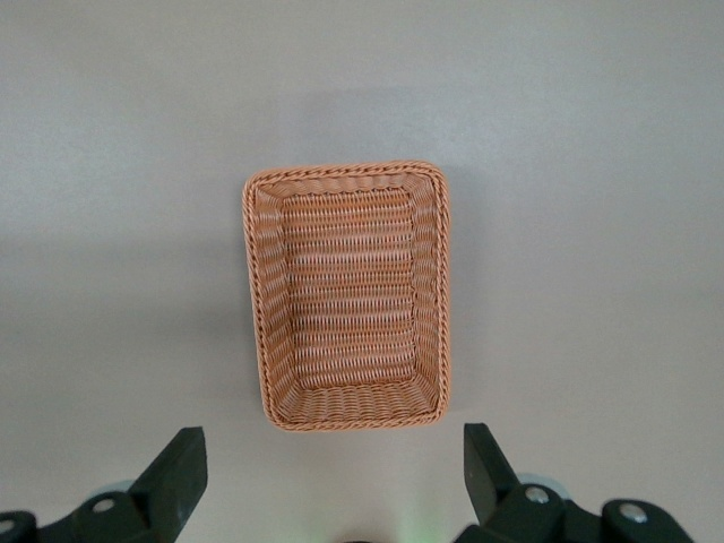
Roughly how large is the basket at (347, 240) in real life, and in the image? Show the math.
Physical size ≈ 33.7 cm
Edge pixels: (343, 165), (359, 427)
Size in pixels = √((359 - 343)² + (427 - 165)²) = 262 px
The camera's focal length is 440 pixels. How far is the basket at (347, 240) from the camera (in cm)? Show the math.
Depth = focal length · physical size / size in pixels = 440 · 33.7 / 262 = 56.6 cm
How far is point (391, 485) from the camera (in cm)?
65.9
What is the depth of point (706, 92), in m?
0.541
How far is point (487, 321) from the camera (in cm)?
60.6
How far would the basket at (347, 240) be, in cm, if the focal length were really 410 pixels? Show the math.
Depth = focal length · physical size / size in pixels = 410 · 33.7 / 262 = 52.7 cm
